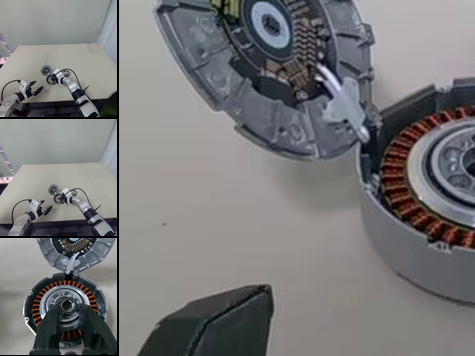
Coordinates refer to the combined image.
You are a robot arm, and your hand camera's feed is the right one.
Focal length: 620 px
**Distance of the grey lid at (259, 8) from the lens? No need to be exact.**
19 centimetres

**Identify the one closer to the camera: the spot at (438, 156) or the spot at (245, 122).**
The spot at (245, 122)

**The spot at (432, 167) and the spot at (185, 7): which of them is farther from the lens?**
The spot at (432, 167)

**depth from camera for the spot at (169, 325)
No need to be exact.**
8 centimetres

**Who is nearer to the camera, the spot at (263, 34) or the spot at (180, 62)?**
The spot at (180, 62)

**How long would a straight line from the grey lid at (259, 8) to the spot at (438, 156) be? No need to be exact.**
7 centimetres

